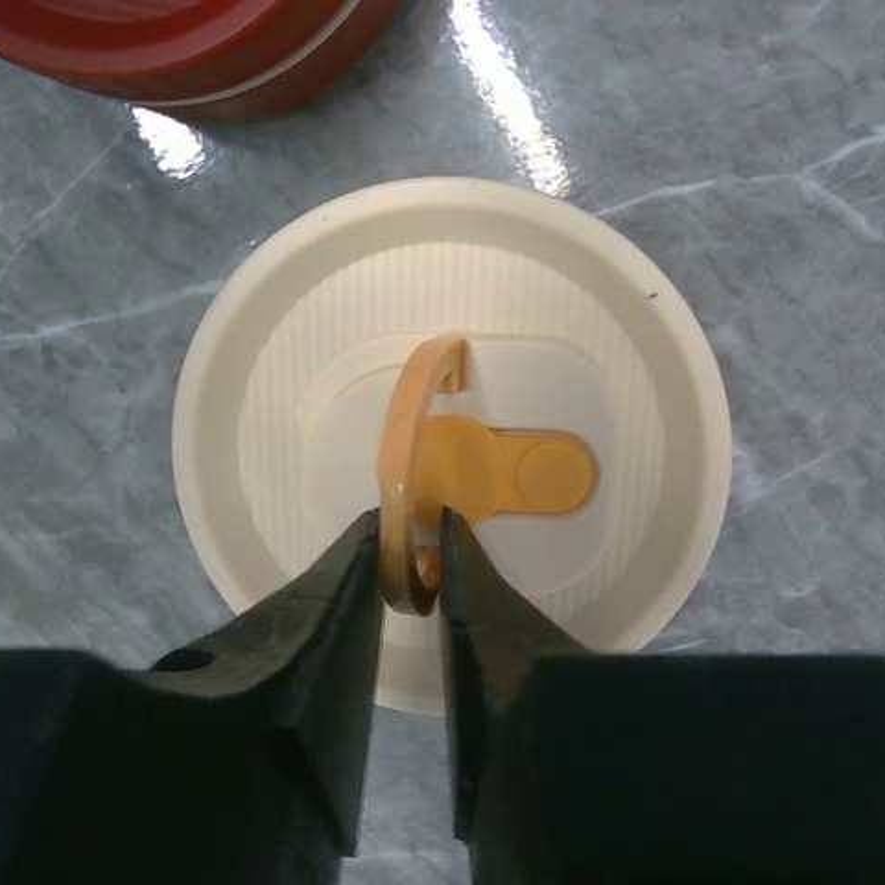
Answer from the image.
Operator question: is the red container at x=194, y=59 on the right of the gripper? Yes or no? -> no
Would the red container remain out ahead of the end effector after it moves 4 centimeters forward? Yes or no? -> yes
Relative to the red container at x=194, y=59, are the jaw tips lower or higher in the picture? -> lower
